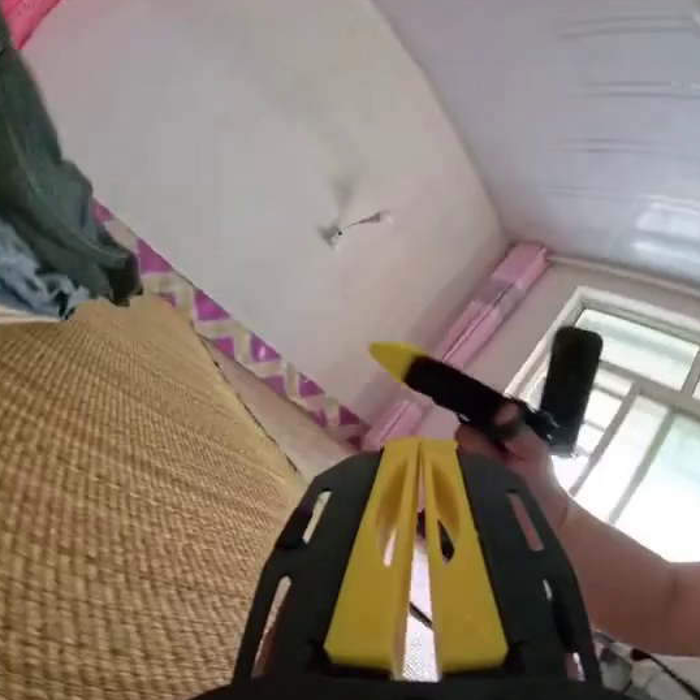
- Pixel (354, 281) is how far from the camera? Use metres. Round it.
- 2.72 metres
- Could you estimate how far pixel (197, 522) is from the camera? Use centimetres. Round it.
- 31 centimetres
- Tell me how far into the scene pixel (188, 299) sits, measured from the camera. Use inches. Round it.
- 85 inches
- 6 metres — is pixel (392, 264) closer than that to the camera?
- Yep
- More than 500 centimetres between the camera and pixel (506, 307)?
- Nope
